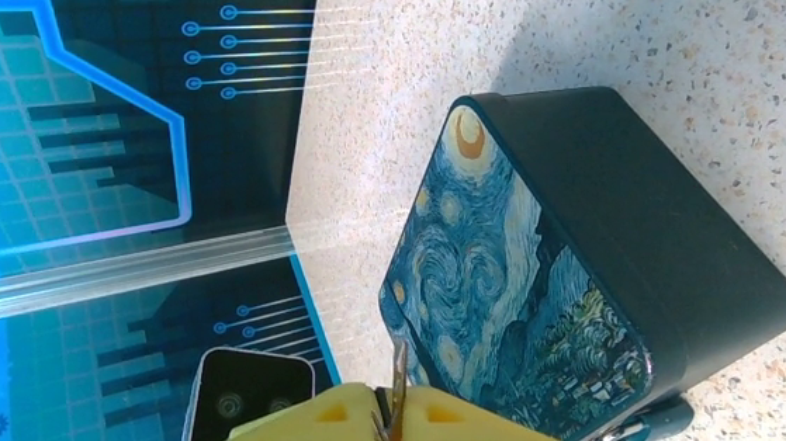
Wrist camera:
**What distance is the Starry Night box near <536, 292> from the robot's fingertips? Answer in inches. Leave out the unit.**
4.6

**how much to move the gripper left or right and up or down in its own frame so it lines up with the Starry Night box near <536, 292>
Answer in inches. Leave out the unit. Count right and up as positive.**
2.1, -1.6

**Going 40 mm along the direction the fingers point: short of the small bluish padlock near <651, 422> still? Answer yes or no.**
yes

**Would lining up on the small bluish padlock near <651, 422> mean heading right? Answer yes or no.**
yes

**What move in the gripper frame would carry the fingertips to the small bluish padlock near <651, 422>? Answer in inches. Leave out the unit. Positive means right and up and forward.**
4.3, -4.1, 3.8

